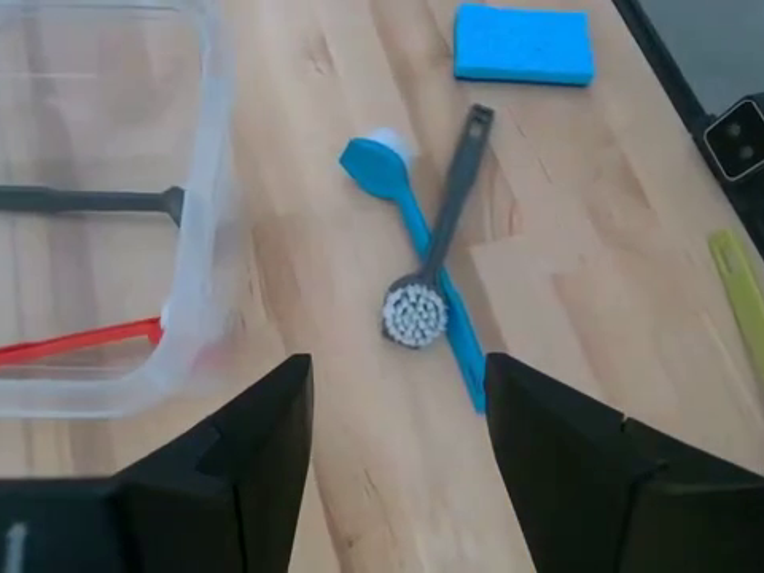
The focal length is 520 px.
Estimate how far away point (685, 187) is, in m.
0.371
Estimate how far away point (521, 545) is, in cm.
29.6
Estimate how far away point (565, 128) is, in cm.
38.6
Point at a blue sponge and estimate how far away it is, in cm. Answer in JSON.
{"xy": [516, 45], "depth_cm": 39.2}
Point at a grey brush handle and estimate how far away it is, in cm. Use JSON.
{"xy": [467, 161], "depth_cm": 36.8}
